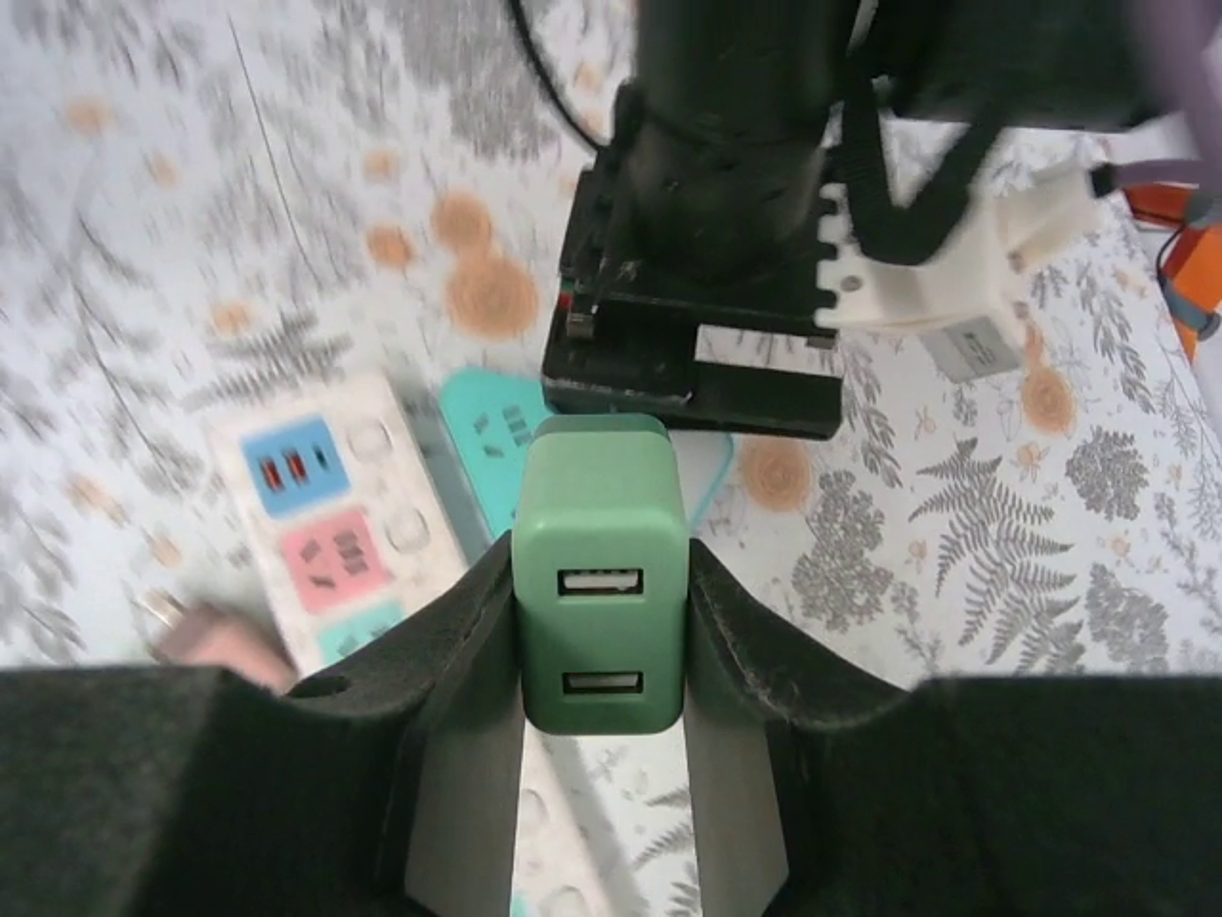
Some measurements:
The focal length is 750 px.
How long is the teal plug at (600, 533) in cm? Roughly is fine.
approx. 5 cm
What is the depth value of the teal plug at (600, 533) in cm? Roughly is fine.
approx. 11 cm
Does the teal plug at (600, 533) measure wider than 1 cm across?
yes
